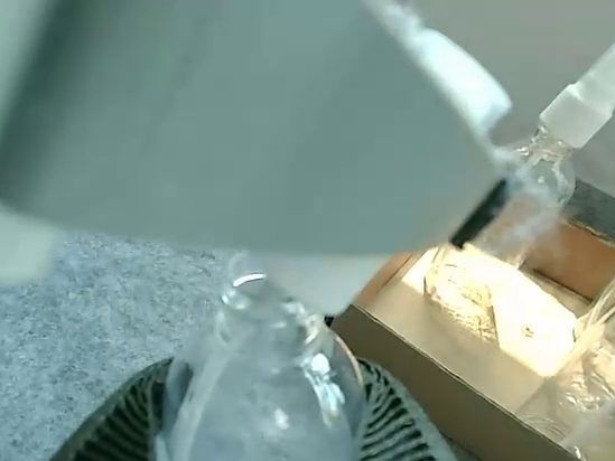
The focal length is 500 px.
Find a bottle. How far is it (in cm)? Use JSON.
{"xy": [264, 397], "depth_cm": 9.7}
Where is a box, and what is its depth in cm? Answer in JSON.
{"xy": [399, 313], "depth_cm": 27.7}
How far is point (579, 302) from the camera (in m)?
0.305
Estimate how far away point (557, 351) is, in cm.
27.4
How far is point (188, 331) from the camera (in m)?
0.247
